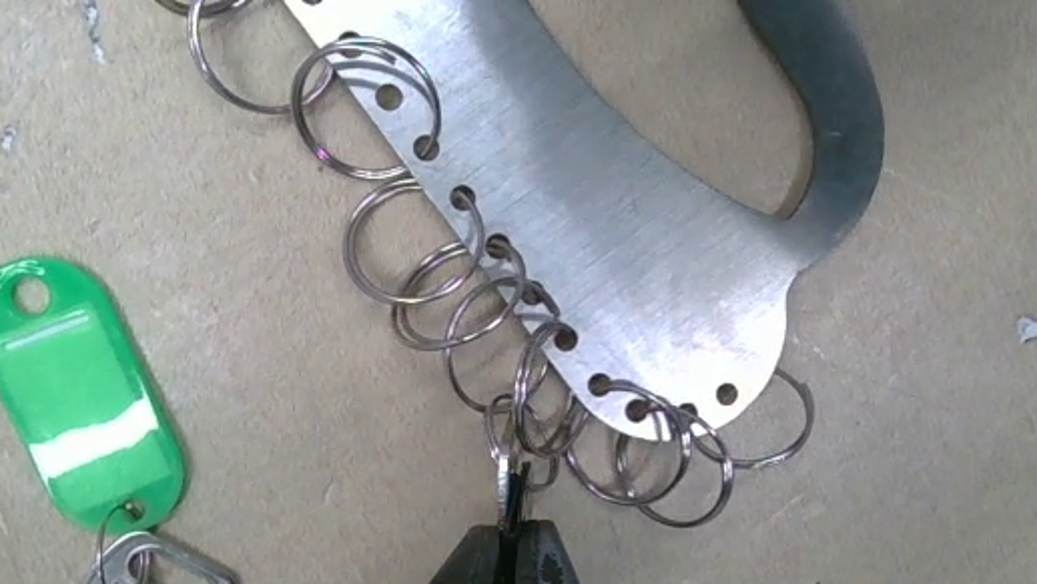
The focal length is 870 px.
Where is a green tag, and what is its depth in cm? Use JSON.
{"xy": [67, 370], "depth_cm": 14.1}
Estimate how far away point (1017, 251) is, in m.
0.170
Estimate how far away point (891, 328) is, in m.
0.168
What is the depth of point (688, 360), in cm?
16.1
